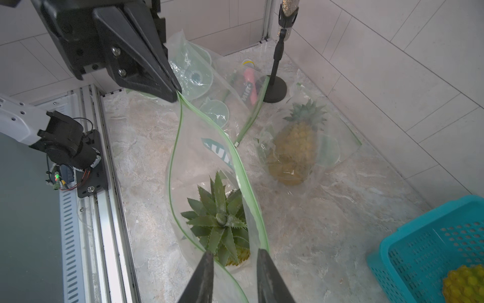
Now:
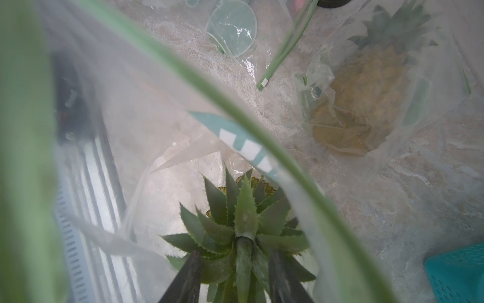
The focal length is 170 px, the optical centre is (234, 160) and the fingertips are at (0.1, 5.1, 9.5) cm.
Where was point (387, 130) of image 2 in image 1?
[308, 164]
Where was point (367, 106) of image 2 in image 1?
[292, 151]
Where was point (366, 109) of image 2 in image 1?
[292, 153]
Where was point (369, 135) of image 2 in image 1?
[297, 167]
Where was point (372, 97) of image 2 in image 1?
[295, 147]
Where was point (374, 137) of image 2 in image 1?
[301, 168]
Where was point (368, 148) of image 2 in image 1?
[301, 177]
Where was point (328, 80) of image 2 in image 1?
[270, 139]
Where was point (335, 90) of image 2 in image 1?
[275, 144]
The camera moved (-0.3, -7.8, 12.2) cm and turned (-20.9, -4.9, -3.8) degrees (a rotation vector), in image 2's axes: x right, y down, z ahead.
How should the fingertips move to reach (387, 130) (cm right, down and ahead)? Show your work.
Match in image 1: (308, 164)
Lens distortion: small
Corrected for the turn = (308, 164) rotated by (20.9, 4.9, 3.8) degrees = (333, 105)
Parallax in x = 333 − 387 = -54 px
Pixels from centre = 333 − 234 = 99 px
Depth = (focal length × move right − pixels from centre × move ahead) ÷ parallax = (170 × (-0.3) − 99 × 12.2) ÷ (-54) = (-51 − 1207.8) ÷ (-54) = -1258.8 ÷ (-54) = 23.3 cm
Right of the camera ≈ 21.1 cm
Down from the camera ≈ -3.8 cm
Offset = (right, down, depth) − fingertips = (21.1, -3.8, 23.3) − (0.1, 5.1, 9.5) = (21.0, -8.9, 13.8) cm
Between the fingers? no
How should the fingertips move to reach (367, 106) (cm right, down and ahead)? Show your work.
Match in image 1: (292, 151)
Lens distortion: small
Corrected for the turn = (292, 151) rotated by (20.9, 4.9, 3.8) degrees = (318, 88)
Parallax in x = 318 − 367 = -49 px
Pixels from centre = 318 − 234 = 84 px
Depth = (focal length × move right − pixels from centre × move ahead) ÷ parallax = (170 × (-0.3) − 84 × 12.2) ÷ (-49) = (-51 − 1024.8) ÷ (-49) = -1075.8 ÷ (-49) = 22.0 cm
Right of the camera ≈ 17.3 cm
Down from the camera ≈ -6.6 cm
Offset = (right, down, depth) − fingertips = (17.3, -6.6, 22.0) − (0.1, 5.1, 9.5) = (17.2, -11.7, 12.5) cm
Between the fingers? no
